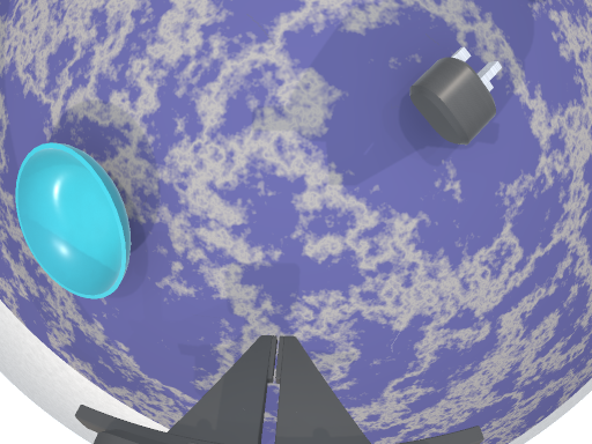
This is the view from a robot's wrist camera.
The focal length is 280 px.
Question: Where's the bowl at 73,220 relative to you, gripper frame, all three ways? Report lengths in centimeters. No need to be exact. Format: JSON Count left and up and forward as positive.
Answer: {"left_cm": 16, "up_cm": 2, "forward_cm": 7}

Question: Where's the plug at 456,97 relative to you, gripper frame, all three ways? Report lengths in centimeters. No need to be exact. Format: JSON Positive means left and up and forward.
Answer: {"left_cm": -8, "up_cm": 9, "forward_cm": 4}

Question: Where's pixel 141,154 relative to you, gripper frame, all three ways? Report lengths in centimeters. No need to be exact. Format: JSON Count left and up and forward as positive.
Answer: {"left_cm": 9, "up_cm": 6, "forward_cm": 7}

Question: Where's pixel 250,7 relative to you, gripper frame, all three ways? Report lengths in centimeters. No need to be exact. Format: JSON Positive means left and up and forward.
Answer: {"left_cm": 2, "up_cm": 14, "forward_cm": 7}

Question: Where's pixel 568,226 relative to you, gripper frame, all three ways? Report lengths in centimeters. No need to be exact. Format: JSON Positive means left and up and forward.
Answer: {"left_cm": -23, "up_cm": 2, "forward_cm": 7}

